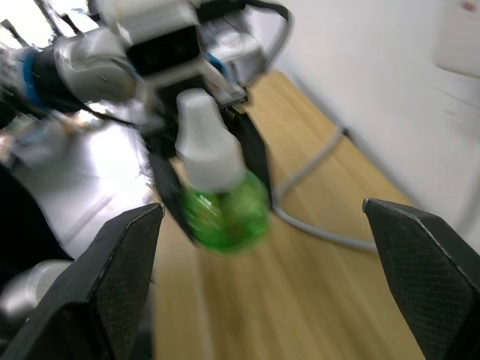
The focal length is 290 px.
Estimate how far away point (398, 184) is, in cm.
36.5
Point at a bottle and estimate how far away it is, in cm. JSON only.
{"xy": [226, 208], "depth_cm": 15.3}
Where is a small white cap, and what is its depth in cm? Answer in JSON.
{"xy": [208, 150], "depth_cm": 13.5}
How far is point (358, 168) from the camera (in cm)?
37.9
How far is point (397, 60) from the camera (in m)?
0.295
